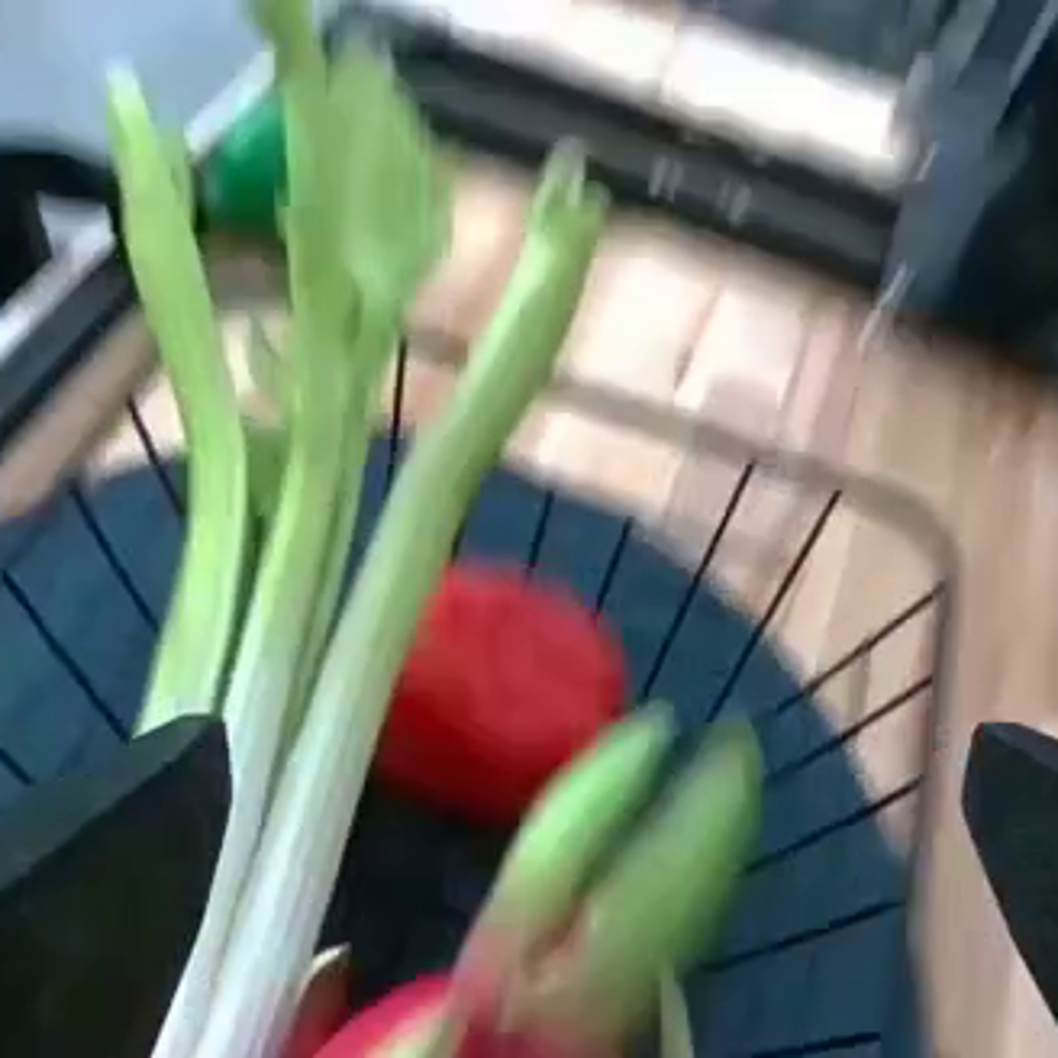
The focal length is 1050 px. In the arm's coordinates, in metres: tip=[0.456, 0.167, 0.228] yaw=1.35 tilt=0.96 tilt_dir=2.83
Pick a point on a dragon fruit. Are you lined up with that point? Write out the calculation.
Dragon fruit: pixel (491, 1049)
Where the gripper would land, going straight down: (498, 1050)
Gap right in the picture ≈ -0.001 m
Gap up in the picture ≈ 0.000 m
Picture right, in the arm's axes = (cos(yaw), sin(yaw)) = (cos(1.35), sin(1.35)) = (0.219, 0.976)
Picture up, in the arm's axes = (-sin(yaw), cos(yaw)) = (-0.976, 0.219)
Move = gap right × picture right + gap up × picture up = -0.001 × (0.219, 0.976) + 0.000 × (-0.976, 0.219) = (0.000, -0.001) m
New position = tip + move = (0.456, 0.167) + (0.000, -0.001) = (0.456, 0.166) m
Distance to move = √(0.000² + (-0.001)²) = 0.001 m
Lined up (within 0.02 m)? 0.001 < 0.02, so yes
